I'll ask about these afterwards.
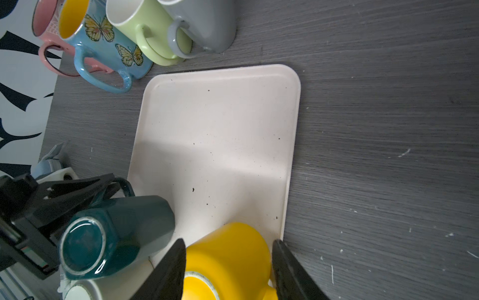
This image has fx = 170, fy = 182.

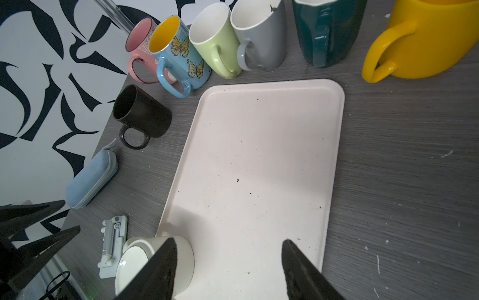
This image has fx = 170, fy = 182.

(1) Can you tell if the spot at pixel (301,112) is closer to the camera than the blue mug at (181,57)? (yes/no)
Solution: yes
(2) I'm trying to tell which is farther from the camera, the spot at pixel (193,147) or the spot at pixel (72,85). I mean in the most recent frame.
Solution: The spot at pixel (72,85) is farther.
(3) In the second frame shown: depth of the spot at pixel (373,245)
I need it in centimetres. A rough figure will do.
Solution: 19cm.
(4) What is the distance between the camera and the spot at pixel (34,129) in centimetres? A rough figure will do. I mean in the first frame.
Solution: Roughly 51cm.
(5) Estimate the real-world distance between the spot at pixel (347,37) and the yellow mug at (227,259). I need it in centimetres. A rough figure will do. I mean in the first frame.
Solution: It's about 26cm.
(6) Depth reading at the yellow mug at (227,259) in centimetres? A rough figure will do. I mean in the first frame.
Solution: Around 14cm.
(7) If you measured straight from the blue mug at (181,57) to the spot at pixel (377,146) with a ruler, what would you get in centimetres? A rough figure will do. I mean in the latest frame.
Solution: Close to 35cm.
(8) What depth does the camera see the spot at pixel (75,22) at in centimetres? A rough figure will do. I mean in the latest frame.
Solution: Depth: 53cm.
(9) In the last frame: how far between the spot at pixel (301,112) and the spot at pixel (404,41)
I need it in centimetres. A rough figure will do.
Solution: About 13cm apart.
